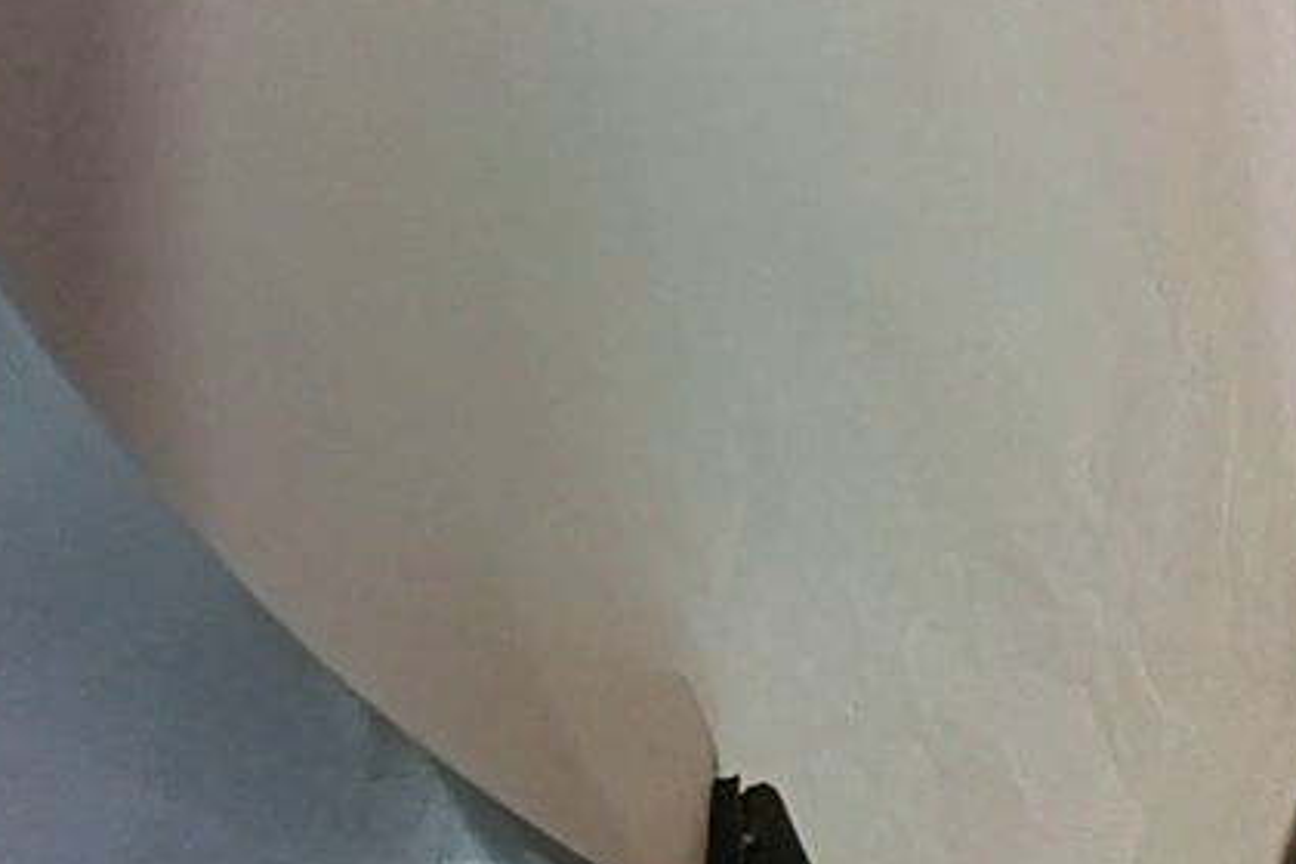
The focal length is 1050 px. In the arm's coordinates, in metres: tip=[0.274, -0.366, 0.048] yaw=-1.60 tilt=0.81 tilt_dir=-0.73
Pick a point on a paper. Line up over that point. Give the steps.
Paper: pixel (689, 121)
Going straight down, the gripper lands at: (543, 720)
Error right in the picture ≈ 0.017 m
Error up in the picture ≈ 0.080 m
Picture right, in the arm's axes = (cos(yaw), sin(yaw)) = (cos(-1.60), sin(-1.60)) = (-0.029, -1.000)
Picture up, in the arm's axes = (-sin(yaw), cos(yaw)) = (1.000, -0.029)
Move = error right × picture right + error up × picture up = 0.017 × (-0.029, -1.000) + 0.080 × (1.000, -0.029) = (0.080, -0.019) m
Goal = tip + move = (0.274, -0.366) + (0.080, -0.019) = (0.354, -0.385) m
Distance to move = √(0.080² + (-0.019)²) = 0.082 m
Lined up already (within 0.02 m)? 0.082 ≥ 0.02, so no
